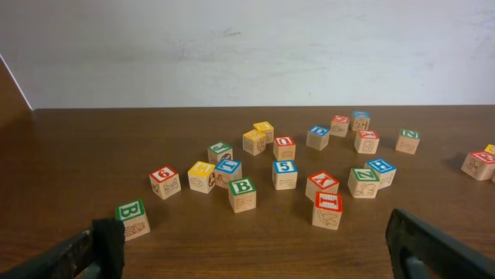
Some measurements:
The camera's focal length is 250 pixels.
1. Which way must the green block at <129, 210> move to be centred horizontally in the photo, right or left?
right
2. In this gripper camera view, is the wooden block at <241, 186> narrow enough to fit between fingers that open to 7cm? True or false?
True
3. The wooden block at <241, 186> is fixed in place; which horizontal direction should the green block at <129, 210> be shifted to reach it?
right
